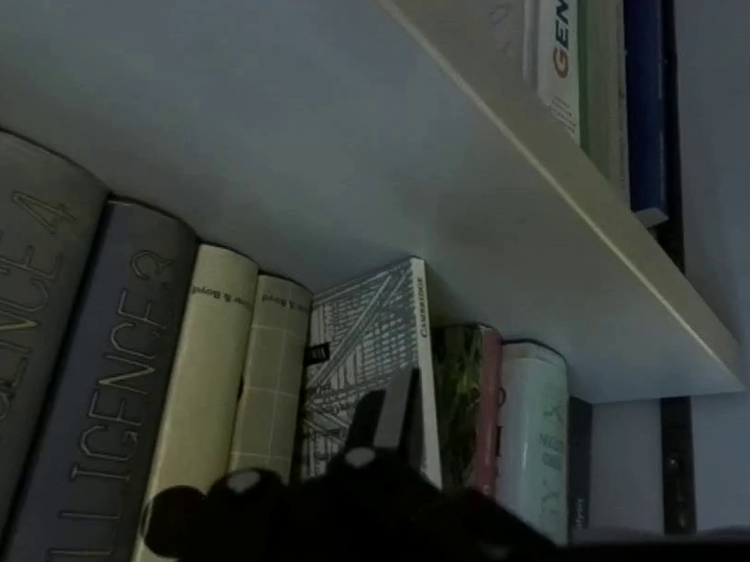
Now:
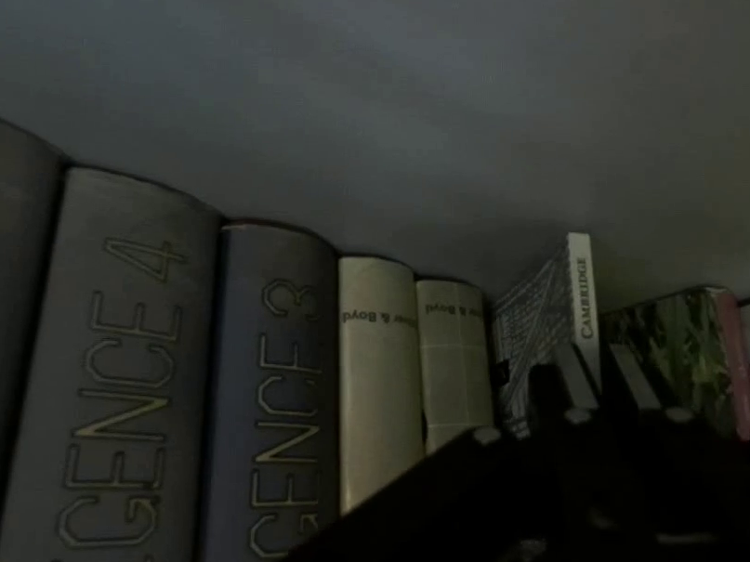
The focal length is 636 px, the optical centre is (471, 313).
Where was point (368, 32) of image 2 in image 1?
[251, 108]
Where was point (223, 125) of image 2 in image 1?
[132, 133]
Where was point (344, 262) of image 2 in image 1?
[203, 248]
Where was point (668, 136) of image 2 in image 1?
[445, 216]
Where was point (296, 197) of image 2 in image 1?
[176, 192]
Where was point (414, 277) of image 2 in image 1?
[258, 271]
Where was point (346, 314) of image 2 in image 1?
[196, 288]
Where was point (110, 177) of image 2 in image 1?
[26, 144]
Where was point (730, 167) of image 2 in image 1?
[487, 245]
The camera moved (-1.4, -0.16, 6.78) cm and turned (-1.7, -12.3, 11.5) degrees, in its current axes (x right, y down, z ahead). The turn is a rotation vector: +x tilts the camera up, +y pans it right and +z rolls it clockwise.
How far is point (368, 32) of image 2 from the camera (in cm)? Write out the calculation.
Same point in image 1: (251, 108)
Lens distortion: small
Without the rotation = (251, 108) rotated by (1.7, 12.3, -11.5) degrees = (357, 132)
Parallax in y = 132 - 32 = 100 px
Pixels from centre = 132 - 313 = -181 px
Depth = (focal length * move down - pixels from centre * move ahead) / parallax = (636 * (-0.16) - (-181) * 6.78) / 100 = (-101.76 - (-1227.18)) / 100 = 1125.42 / 100 = 11.3 cm
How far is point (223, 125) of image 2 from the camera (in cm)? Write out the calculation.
Same point in image 1: (132, 133)
Lens distortion: small
Without the rotation = (132, 133) rotated by (1.7, 12.3, -11.5) degrees = (262, 182)
Parallax in y = 182 - 125 = 57 px
Pixels from centre = 182 - 313 = -131 px
Depth = (focal length * move down - pixels from centre * move ahead) / parallax = (636 * (-0.16) - (-131) * 6.78) / 57 = (-101.76 - (-888.18)) / 57 = 786.42 / 57 = 13.8 cm
